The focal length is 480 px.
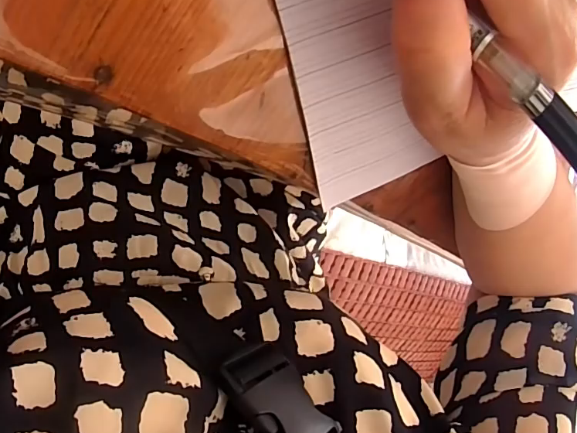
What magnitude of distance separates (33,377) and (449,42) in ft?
0.56

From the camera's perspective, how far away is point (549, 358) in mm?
248

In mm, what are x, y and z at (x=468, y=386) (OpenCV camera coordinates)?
(115, 101, 261)

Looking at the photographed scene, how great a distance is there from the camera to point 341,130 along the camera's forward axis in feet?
0.70

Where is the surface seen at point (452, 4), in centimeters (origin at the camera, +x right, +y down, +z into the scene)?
(4.7, -5.5, 11.4)

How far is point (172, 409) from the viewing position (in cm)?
17.2

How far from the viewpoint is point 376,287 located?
74.3 cm

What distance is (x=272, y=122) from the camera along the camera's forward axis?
0.656 feet

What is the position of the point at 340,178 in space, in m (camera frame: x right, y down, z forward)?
(0.025, -0.018, 0.231)

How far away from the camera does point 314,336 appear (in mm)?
227

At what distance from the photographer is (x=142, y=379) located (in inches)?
6.53

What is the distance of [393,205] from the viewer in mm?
266

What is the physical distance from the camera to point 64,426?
13.7cm
